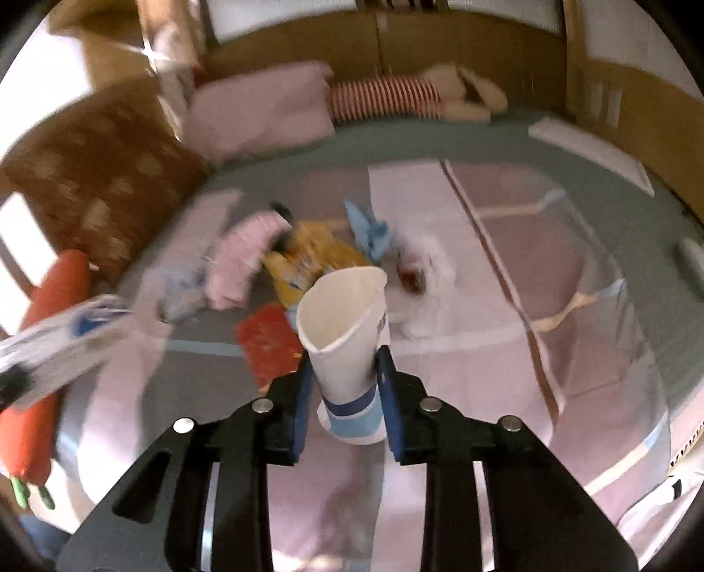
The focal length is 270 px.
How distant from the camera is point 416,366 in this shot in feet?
0.755

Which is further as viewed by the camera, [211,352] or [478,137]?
[478,137]

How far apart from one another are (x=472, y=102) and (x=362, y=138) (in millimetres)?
461

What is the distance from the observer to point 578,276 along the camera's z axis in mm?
250

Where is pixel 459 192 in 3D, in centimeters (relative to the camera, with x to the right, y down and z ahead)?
(18.5, -15.8, 40.9)

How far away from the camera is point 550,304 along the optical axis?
24.1 centimetres

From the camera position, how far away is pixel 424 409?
0.076m

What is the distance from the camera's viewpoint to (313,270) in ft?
0.836

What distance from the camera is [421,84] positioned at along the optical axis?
28.84 inches

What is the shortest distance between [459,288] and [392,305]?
0.254 feet

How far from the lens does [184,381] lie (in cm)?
24.8

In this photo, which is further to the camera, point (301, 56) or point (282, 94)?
point (301, 56)

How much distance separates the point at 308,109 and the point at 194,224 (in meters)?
0.505

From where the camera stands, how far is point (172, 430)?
0.200ft

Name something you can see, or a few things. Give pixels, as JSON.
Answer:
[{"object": "squashed white paper cup", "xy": [346, 326]}, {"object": "toothpaste box", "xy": [57, 339]}]

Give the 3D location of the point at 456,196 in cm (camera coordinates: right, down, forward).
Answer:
(17.6, -14.7, 40.1)

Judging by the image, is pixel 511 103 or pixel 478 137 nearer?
pixel 478 137

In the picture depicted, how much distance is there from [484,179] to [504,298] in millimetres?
278
